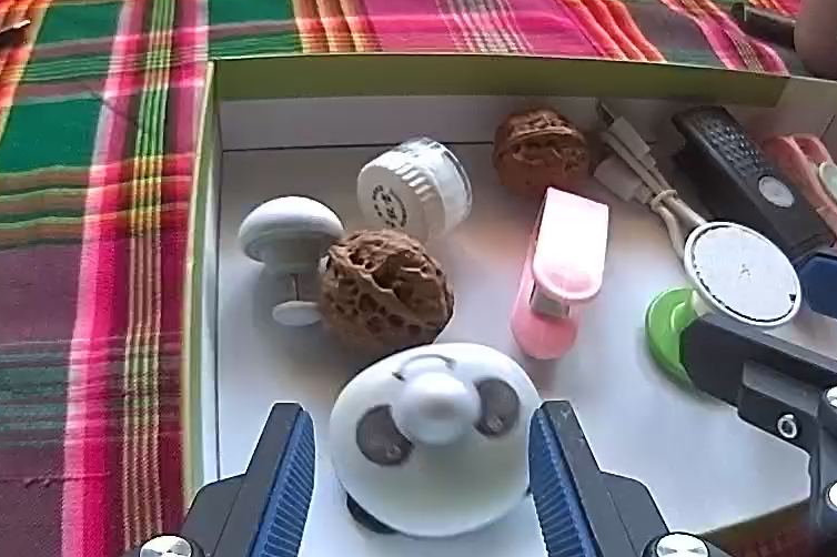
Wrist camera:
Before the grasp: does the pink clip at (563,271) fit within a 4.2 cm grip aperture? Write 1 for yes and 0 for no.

1

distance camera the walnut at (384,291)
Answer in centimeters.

15.0 cm

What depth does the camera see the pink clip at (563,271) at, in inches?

6.3 in

